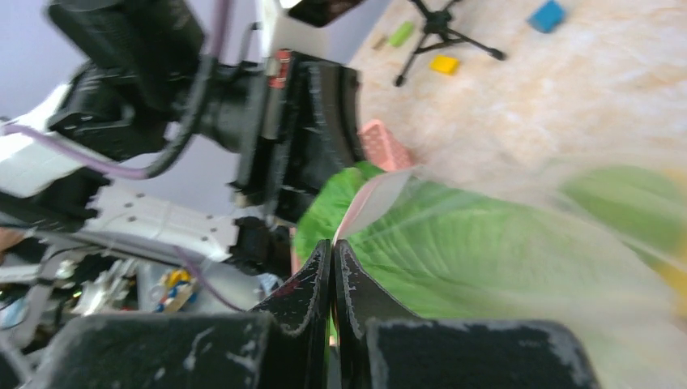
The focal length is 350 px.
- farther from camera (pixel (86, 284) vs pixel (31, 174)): pixel (86, 284)
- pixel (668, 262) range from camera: 0.310 m
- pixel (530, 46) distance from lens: 0.494 m
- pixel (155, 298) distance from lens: 0.896 m
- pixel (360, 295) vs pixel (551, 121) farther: pixel (551, 121)
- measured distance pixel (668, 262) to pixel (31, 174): 0.607 m
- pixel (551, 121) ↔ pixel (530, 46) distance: 0.134 m
